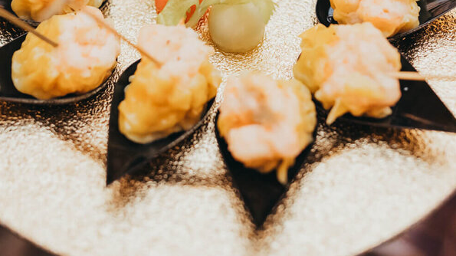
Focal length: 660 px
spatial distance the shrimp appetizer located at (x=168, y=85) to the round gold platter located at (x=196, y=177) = 0.048 m.
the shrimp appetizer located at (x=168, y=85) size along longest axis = 0.060 m.
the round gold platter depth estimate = 0.318 m.
